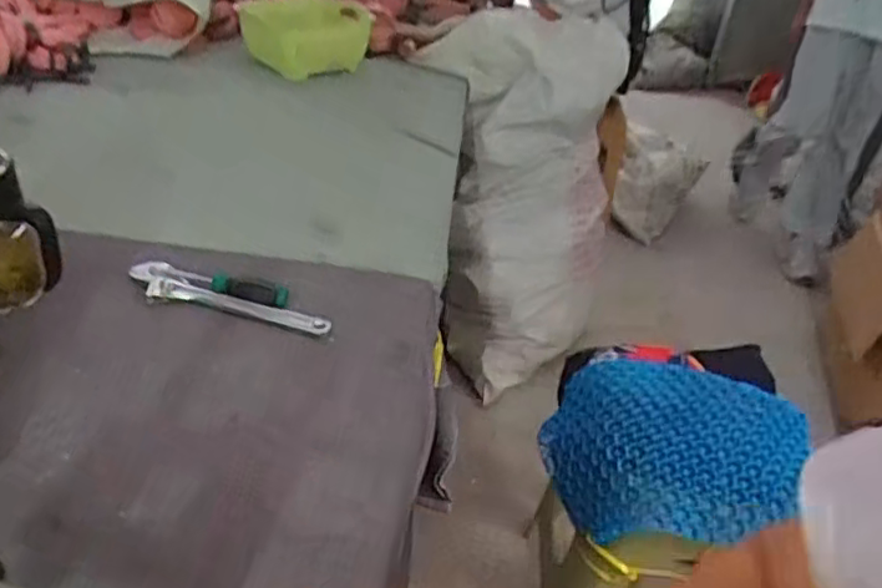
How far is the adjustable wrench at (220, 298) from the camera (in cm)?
76.3
